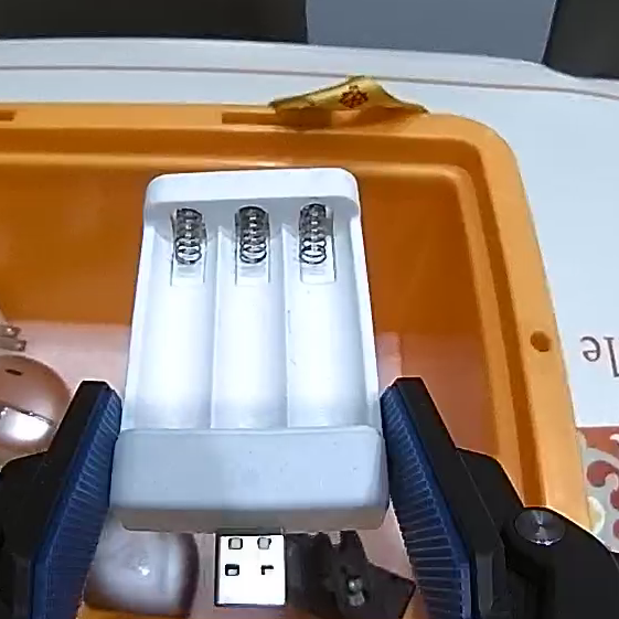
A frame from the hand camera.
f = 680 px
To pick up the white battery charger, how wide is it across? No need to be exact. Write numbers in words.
forty-seven millimetres
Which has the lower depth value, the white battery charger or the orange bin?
the white battery charger
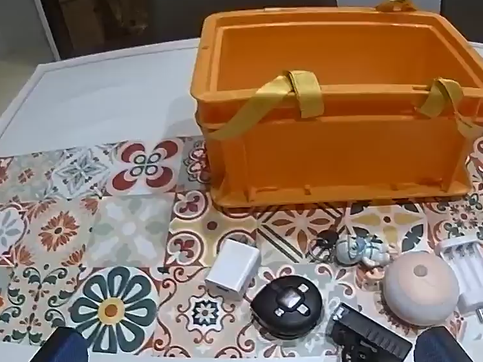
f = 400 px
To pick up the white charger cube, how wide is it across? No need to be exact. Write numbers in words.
thirty-eight millimetres
